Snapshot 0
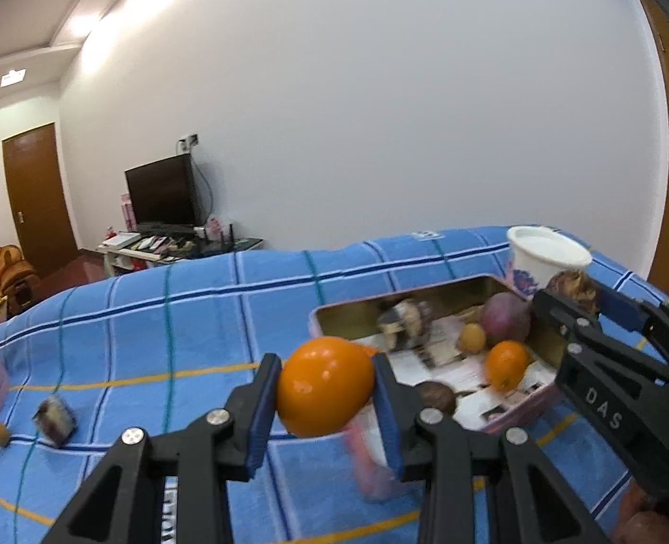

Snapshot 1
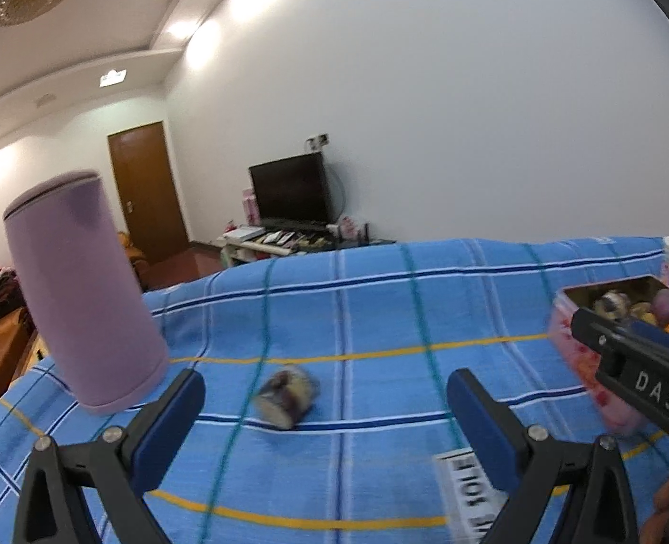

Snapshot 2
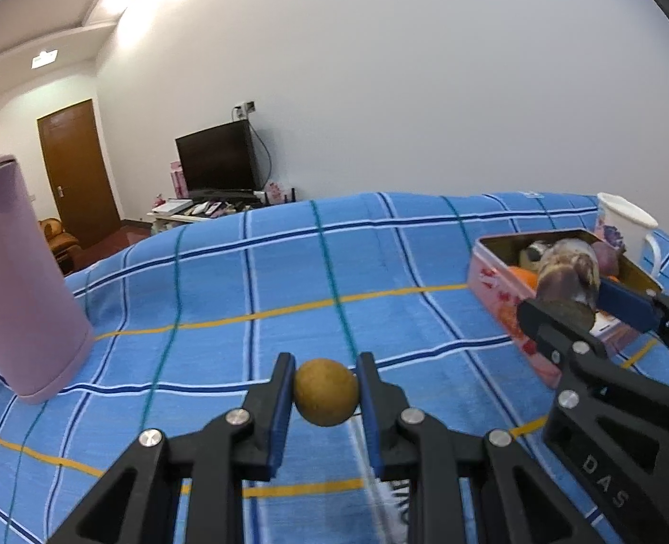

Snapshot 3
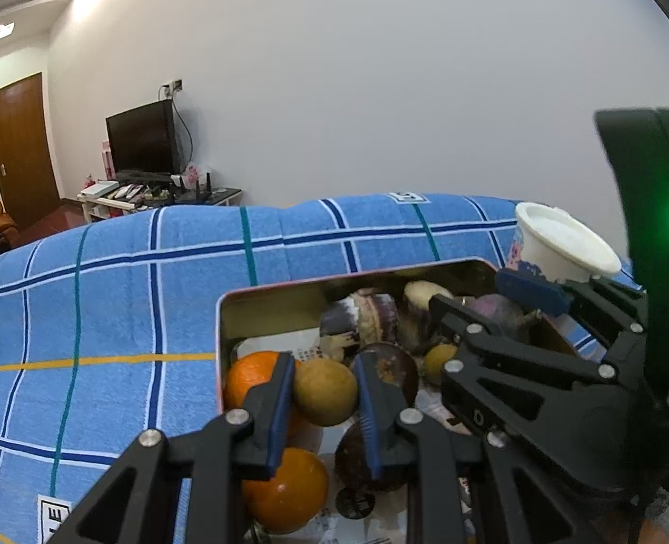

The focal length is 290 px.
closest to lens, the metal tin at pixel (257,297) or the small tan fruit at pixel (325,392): the small tan fruit
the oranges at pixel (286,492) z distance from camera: 9 centimeters
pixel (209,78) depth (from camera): 115 centimeters
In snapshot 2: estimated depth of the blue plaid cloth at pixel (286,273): 28 centimeters
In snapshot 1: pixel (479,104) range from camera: 101 centimeters
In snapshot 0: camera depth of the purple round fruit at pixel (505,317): 22 centimeters
